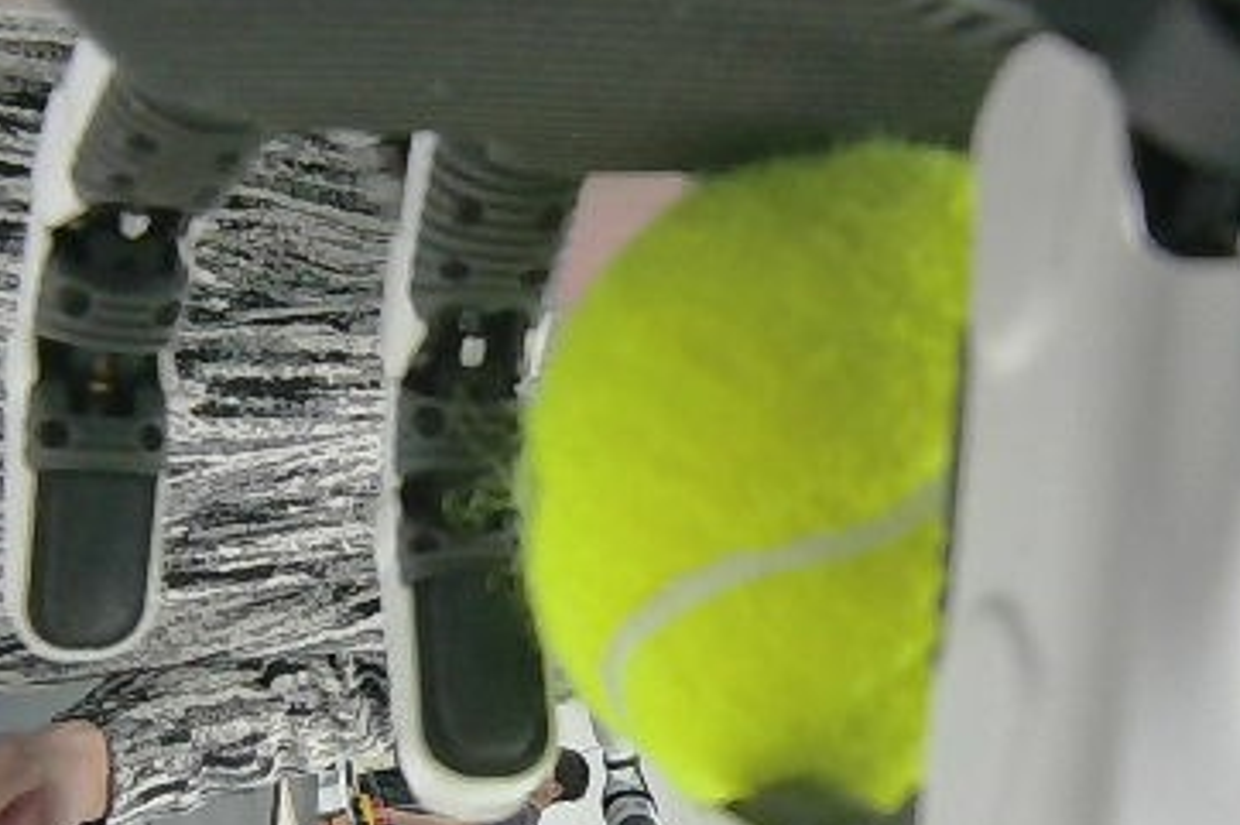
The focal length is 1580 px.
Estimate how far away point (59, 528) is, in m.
0.21
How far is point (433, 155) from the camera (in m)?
0.18
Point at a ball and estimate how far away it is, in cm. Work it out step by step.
Location: (734, 470)
Edges: (707, 802), (764, 165)
Apparent size = sqrt((764 - 707)^2 + (802 - 165)^2) = 640 px
Physical size ≈ 4.2 cm
Depth = focal length * physical size / apparent size = 1580 * 4.2 / 640 = 10.4 cm
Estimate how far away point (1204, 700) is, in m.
0.07
